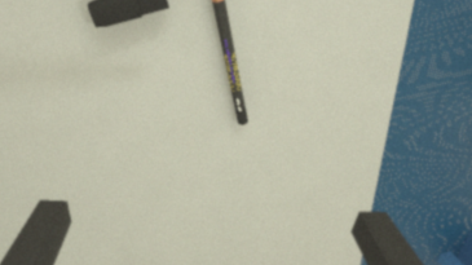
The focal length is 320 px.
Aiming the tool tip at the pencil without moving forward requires 1.3 centimeters right and 3.0 centimeters up.
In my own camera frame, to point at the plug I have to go up.
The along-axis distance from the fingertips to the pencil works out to 12.5 centimeters.
